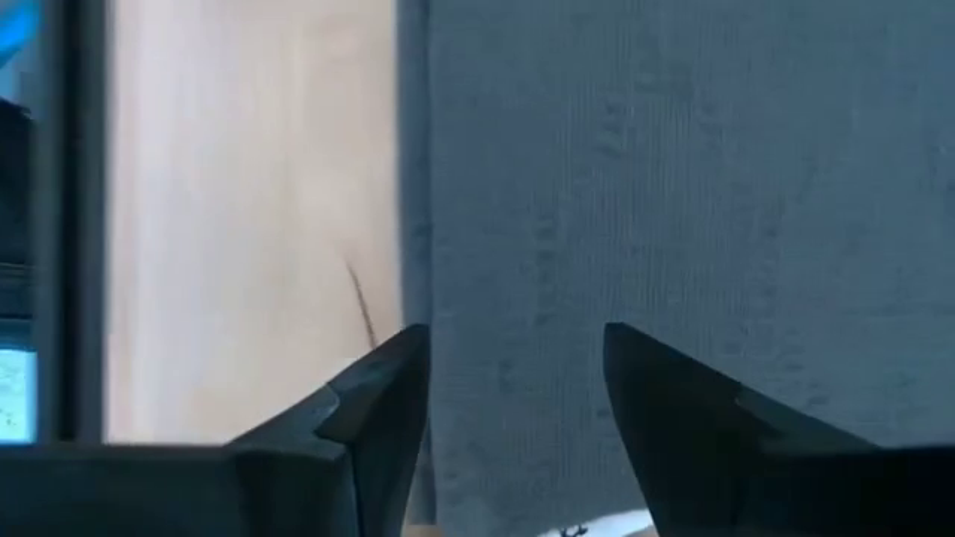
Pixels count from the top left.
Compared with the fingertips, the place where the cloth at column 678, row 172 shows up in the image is higher.
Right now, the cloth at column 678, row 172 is 8.5 cm from the gripper tips.
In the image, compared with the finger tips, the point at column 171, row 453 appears lower.
